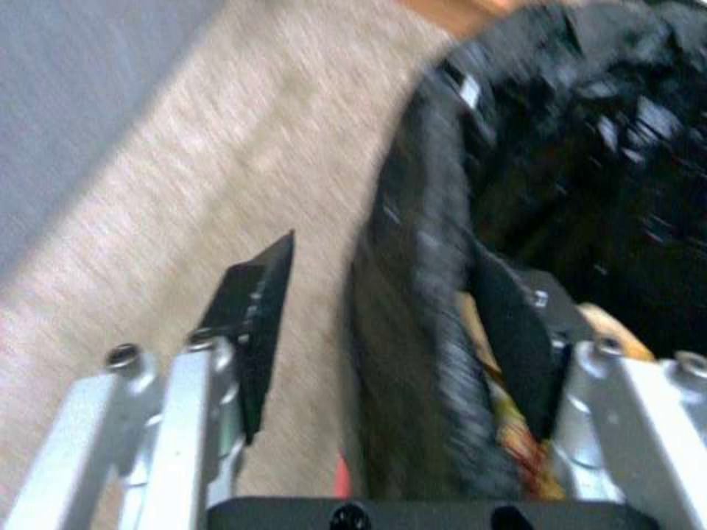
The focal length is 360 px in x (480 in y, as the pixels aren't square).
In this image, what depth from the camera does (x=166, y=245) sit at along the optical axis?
371mm

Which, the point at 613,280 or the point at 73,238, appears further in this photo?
the point at 73,238

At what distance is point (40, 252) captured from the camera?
34.0cm

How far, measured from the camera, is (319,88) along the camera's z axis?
0.485 metres

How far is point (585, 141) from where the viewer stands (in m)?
0.180

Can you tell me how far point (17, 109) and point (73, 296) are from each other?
128mm

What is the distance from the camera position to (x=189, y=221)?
0.385 m

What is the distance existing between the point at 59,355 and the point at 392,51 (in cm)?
49.8

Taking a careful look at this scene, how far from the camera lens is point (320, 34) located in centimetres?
52.1

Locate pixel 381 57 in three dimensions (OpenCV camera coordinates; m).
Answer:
(0.043, -0.232, 0.531)

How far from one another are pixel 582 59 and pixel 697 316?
132mm

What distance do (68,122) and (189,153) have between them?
0.114 m

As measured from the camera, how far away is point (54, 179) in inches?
13.14

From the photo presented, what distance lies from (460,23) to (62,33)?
514 millimetres

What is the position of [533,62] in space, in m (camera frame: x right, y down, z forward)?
(0.075, -0.063, 0.148)

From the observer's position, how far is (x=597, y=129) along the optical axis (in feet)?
0.578

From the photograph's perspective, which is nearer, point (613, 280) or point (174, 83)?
point (613, 280)

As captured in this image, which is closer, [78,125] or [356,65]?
[78,125]

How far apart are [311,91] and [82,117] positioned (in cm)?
25.7

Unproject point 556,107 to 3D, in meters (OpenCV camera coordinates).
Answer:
(0.094, -0.054, 0.163)

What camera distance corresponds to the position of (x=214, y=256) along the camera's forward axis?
1.238 ft

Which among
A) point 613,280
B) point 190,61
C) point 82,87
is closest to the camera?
point 613,280

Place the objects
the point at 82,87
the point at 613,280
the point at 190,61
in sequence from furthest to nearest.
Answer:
the point at 190,61
the point at 82,87
the point at 613,280
